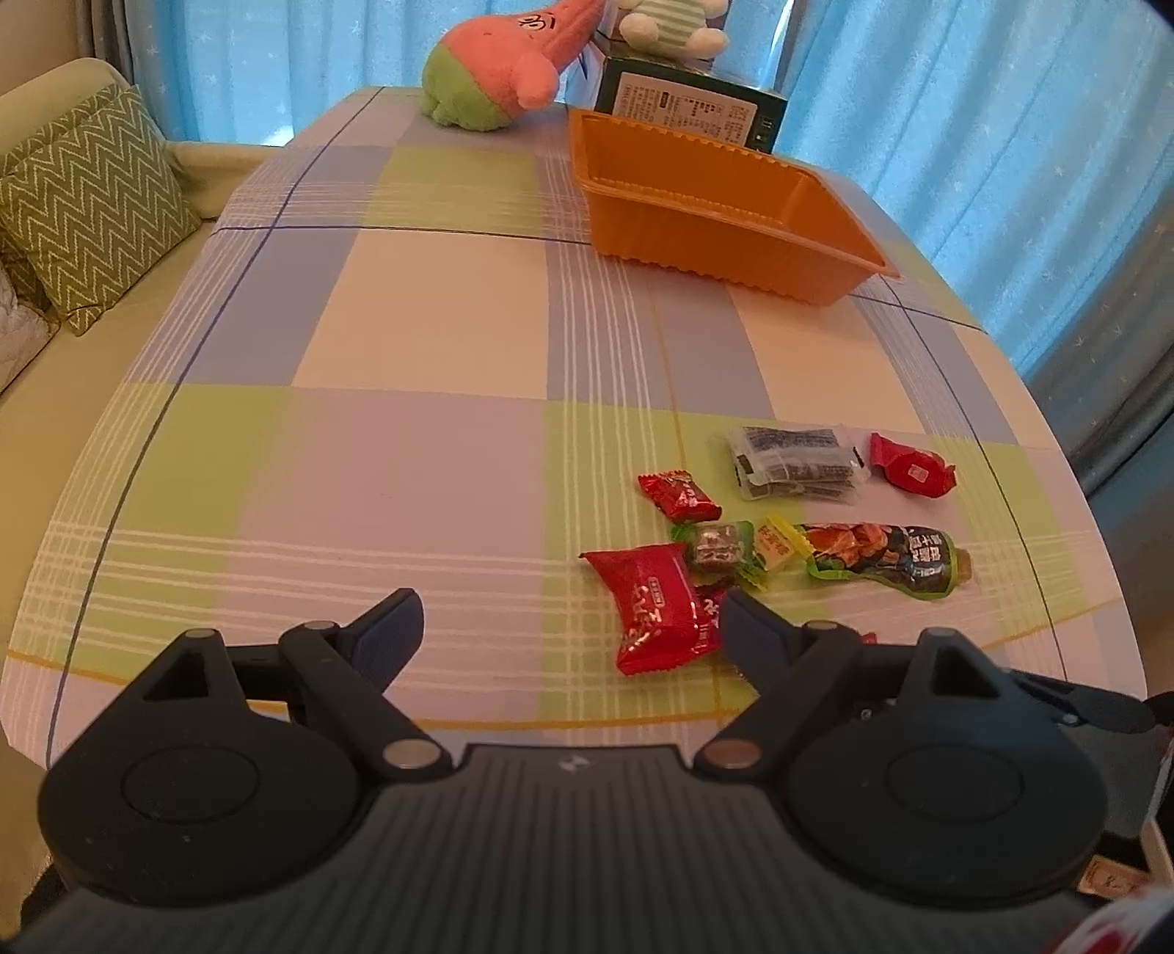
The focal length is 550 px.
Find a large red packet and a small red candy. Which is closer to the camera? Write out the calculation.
Large red packet: at (650, 613), depth ≈ 20.7 cm
Small red candy: at (678, 495), depth ≈ 26.1 cm
Compare the depths: 20.7 < 26.1
Closer to the camera: large red packet
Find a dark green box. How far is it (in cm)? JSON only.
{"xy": [690, 110], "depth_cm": 47.3}
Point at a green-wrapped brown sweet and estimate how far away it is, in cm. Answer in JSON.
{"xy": [720, 553], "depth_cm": 24.2}
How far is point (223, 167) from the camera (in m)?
0.808
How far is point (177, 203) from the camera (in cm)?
78.1
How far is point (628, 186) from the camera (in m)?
0.489
